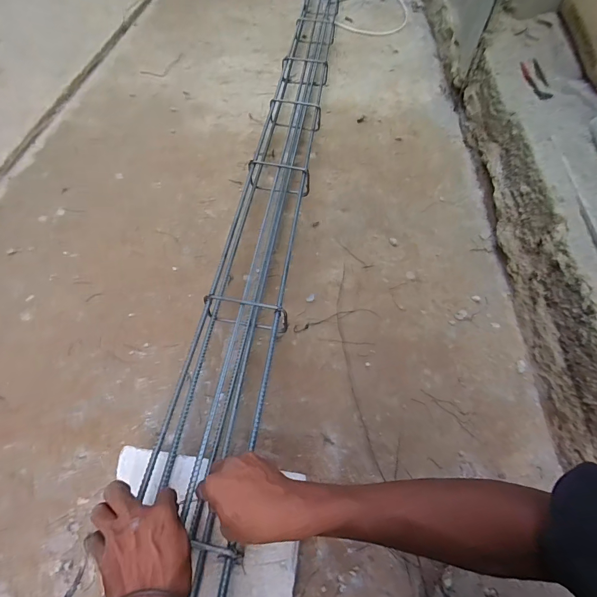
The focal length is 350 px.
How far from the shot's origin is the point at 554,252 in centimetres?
63.5

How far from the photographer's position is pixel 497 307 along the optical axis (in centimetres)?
75.7

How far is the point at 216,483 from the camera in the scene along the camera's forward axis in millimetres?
353

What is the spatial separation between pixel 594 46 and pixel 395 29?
41.86 inches

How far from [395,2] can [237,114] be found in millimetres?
1323

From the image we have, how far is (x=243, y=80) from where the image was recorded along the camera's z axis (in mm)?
1203

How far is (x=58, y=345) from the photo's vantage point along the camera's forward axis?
655 mm

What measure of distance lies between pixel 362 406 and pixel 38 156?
3.414ft

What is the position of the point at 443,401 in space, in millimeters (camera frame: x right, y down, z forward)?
(266, 189, 636)

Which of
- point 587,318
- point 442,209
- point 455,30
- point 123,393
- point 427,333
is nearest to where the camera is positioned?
point 587,318

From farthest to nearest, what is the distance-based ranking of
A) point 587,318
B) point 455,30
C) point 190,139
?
point 455,30, point 190,139, point 587,318

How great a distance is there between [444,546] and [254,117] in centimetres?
114.1

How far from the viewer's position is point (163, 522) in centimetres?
32.4

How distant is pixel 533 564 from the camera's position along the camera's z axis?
28.8cm

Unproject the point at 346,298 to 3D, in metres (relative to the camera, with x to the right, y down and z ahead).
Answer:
(0.104, 0.001, 0.748)

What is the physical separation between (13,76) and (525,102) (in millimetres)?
1534

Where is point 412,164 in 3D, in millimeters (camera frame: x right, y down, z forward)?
(319, -375, 969)

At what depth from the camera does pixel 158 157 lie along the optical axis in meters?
0.97

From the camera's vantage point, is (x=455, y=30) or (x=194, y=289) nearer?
(x=194, y=289)

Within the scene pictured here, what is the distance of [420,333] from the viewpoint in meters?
0.72

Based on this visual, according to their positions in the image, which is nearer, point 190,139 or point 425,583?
point 425,583

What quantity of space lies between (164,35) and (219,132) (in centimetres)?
77.7

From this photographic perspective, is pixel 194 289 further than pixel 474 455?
Yes
